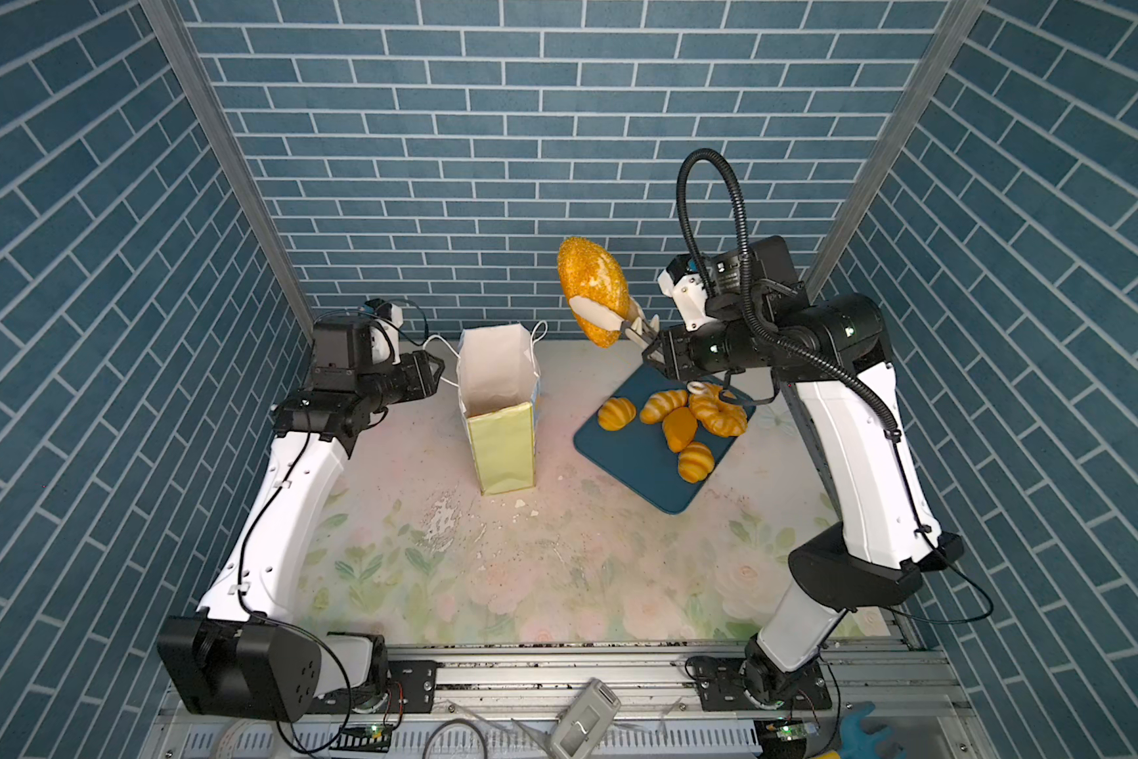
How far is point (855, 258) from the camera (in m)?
1.01
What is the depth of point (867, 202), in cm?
96.7
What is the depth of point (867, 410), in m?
0.41
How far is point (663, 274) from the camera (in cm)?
60.3
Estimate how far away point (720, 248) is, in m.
1.08
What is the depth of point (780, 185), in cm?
96.5
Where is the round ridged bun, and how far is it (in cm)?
(616, 414), 104.7 cm
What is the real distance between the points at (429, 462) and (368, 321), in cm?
49.5
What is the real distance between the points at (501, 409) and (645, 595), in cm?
42.0
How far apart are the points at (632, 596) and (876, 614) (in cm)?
41.5
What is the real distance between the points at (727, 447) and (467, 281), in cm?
69.7
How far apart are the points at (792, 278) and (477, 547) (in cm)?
69.5
